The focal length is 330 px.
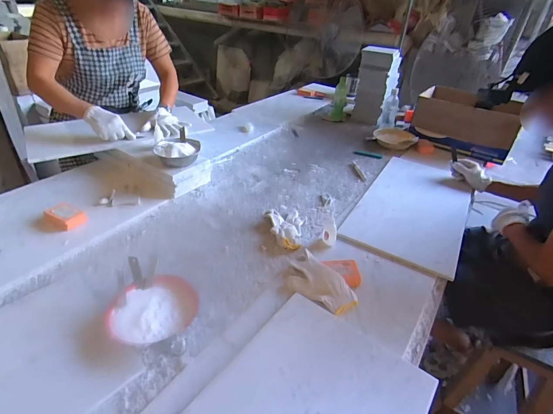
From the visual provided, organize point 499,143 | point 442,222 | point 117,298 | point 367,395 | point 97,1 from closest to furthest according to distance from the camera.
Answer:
point 367,395
point 117,298
point 442,222
point 97,1
point 499,143

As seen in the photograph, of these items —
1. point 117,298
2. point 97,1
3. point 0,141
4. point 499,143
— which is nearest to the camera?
point 117,298

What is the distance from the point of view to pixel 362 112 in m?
1.623

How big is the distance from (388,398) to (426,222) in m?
0.549

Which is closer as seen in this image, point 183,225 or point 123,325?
point 123,325

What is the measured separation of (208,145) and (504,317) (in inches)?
44.84

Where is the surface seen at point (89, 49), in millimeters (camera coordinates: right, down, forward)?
(-653, -549, 1142)

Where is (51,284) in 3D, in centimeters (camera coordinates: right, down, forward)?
(-49.5, 17.1, 72.2)

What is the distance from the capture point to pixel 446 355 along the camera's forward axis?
1136 millimetres

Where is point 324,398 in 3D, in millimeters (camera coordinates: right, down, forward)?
(79, 317, 544)

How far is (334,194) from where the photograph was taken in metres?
1.090

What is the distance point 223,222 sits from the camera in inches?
36.91

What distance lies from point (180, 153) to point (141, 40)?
0.574m

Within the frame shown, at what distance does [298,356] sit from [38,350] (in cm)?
46.4

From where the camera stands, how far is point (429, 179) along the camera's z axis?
115.1 cm

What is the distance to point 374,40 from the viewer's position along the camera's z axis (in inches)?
100.90

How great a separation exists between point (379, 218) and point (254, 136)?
69.5 centimetres

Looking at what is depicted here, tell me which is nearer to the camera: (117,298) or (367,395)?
(367,395)

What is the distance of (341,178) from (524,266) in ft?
1.923

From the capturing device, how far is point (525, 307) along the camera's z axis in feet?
2.799

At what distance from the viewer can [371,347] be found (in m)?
0.622

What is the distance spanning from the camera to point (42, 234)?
0.841 meters

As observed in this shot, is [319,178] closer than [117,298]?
No
